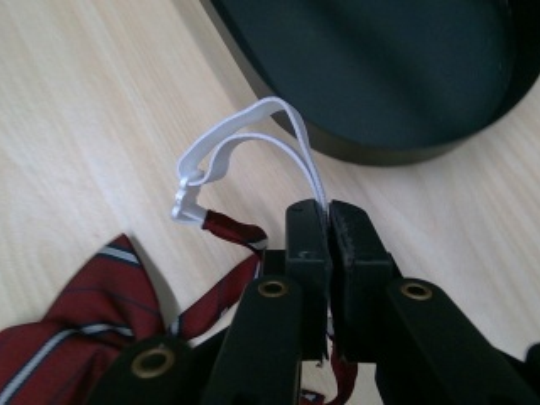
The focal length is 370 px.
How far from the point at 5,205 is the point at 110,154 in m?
0.055

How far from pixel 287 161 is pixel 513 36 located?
0.143 metres

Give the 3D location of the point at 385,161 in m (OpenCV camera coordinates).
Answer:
(0.056, -0.020, 0.175)

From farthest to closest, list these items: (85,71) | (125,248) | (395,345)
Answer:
(85,71), (125,248), (395,345)

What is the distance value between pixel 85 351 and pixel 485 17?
260mm

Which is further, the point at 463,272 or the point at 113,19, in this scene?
the point at 113,19

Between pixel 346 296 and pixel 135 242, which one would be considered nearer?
pixel 346 296

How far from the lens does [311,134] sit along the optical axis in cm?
17.2

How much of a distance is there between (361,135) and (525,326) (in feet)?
0.402

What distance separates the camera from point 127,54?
0.199 m

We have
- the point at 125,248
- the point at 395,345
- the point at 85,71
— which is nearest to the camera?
the point at 395,345

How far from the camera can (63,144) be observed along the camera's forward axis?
190 millimetres

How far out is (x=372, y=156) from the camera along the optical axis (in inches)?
6.66

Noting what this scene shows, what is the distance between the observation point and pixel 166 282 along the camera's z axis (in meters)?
0.177

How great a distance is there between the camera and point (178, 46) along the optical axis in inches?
7.87

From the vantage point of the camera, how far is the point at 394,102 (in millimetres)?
190

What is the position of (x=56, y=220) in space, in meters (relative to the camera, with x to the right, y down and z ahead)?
(-0.104, 0.009, 0.182)

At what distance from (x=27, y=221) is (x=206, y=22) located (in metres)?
0.138

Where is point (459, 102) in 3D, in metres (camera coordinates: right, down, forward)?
(0.101, -0.053, 0.190)

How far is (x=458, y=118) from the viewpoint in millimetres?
188

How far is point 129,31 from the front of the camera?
202mm

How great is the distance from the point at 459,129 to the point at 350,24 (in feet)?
0.268

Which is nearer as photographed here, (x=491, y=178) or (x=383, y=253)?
(x=383, y=253)
